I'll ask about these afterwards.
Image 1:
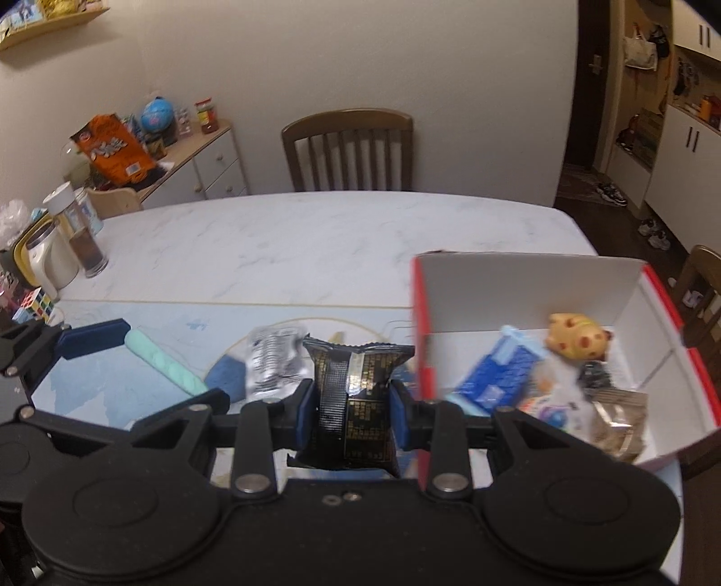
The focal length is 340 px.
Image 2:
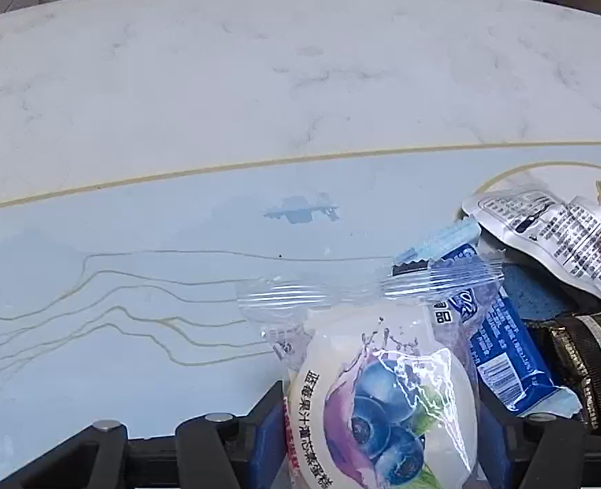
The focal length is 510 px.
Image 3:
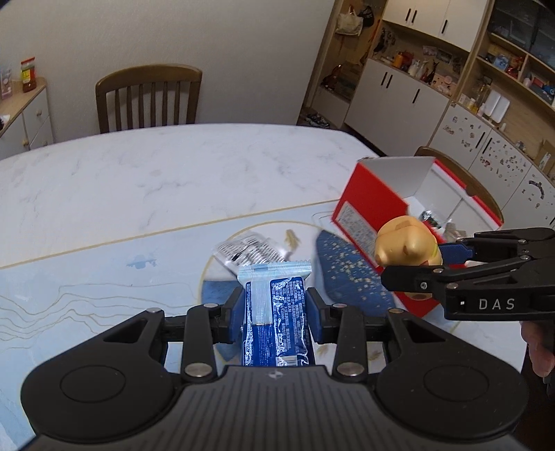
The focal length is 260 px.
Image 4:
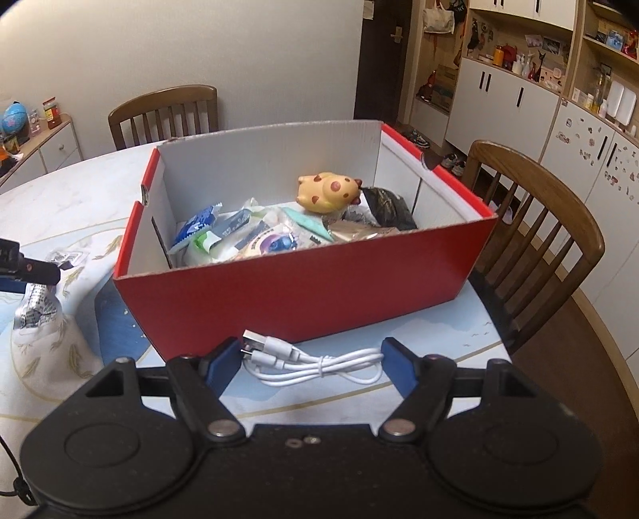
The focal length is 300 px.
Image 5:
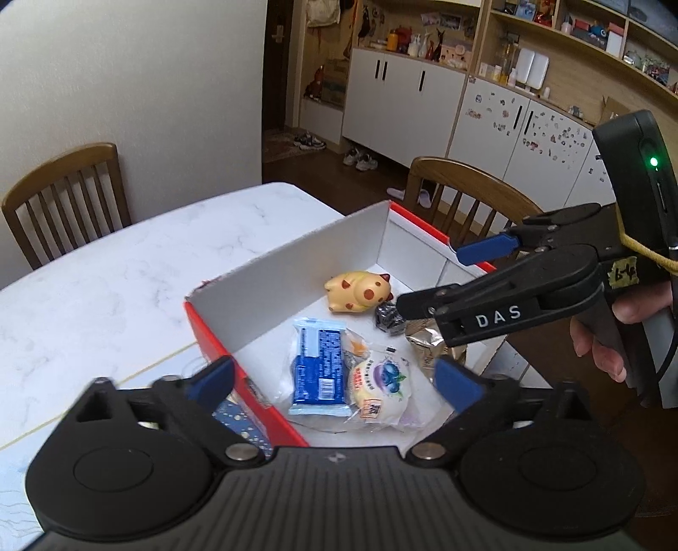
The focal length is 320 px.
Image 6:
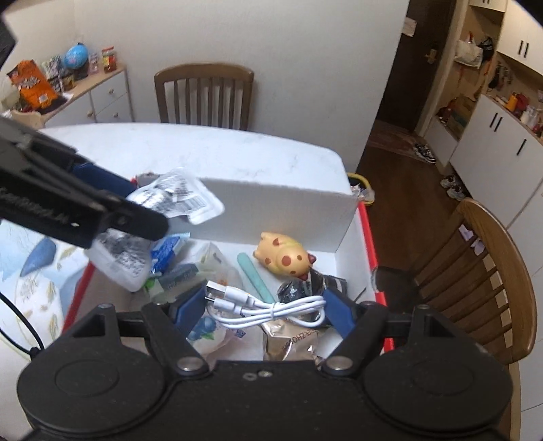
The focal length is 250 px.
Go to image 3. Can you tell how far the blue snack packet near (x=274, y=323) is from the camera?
around 14.0 cm
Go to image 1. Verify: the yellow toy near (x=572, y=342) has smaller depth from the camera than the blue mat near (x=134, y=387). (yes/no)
yes
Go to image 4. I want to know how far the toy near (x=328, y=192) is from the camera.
around 32.3 cm
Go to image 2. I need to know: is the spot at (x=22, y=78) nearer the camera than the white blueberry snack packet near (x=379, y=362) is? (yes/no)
no
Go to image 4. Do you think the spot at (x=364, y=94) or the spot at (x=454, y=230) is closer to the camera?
the spot at (x=454, y=230)
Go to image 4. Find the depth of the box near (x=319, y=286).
around 19.2 cm
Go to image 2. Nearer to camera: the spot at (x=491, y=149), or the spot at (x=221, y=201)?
the spot at (x=221, y=201)
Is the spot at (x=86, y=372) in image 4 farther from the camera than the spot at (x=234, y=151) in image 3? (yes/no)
no
